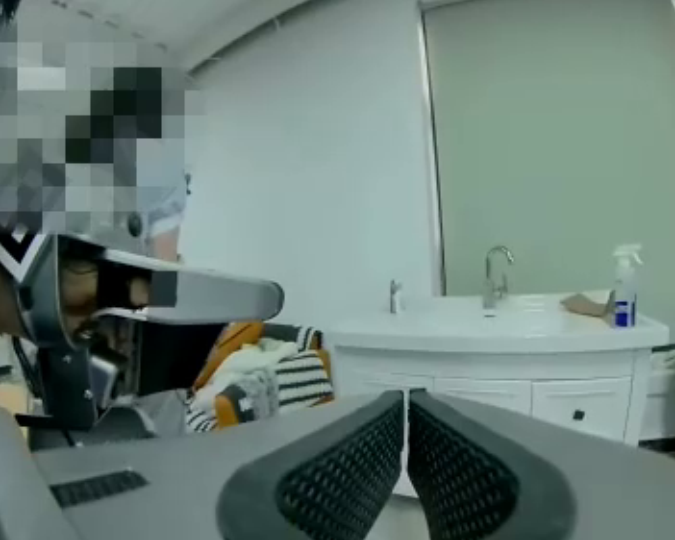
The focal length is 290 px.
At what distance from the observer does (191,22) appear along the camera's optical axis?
1816 mm

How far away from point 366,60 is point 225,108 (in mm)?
1176

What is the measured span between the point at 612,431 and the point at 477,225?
1039 mm

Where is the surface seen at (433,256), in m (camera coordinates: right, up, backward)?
(0.454, 0.061, -1.309)

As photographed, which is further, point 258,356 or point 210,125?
point 210,125

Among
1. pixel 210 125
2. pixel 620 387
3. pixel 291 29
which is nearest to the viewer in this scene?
pixel 620 387

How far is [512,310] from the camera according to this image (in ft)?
3.372

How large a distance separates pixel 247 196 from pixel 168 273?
1.852 m

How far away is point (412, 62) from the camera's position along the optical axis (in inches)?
48.94

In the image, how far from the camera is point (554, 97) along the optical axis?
1010 mm

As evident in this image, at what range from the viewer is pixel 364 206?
1424mm

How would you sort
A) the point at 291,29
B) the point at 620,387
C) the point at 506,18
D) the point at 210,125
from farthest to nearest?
1. the point at 210,125
2. the point at 291,29
3. the point at 506,18
4. the point at 620,387

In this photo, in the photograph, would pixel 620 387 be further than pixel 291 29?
No

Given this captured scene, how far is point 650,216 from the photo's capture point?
0.824 metres

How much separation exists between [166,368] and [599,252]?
60.68 inches

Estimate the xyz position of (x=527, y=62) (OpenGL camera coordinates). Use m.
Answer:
(0.944, 1.100, -1.058)

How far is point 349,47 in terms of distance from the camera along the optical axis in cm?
143.4

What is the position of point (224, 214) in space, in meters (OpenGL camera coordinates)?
(-0.798, 0.375, -1.996)

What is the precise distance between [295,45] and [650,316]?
2.637 meters

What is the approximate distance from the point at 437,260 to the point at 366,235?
0.378 m

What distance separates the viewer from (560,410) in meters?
0.620

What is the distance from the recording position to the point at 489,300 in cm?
107.3

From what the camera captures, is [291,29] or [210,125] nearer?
[291,29]
